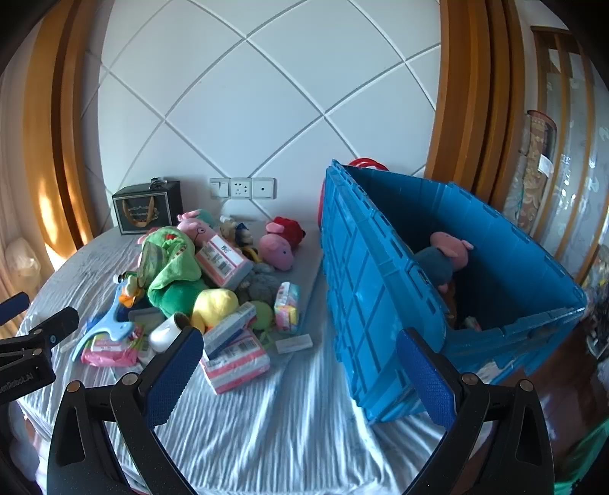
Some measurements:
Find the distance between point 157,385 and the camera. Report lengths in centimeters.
6.1 centimeters.
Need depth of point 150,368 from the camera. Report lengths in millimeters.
The camera is 67 millimeters from point 150,368.
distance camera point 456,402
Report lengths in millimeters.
About 52 millimeters.
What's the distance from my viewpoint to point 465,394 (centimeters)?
About 5.4 centimeters from the camera.
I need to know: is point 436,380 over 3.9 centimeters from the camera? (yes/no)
Yes
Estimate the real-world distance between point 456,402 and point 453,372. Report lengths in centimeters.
approx 1.6 centimeters
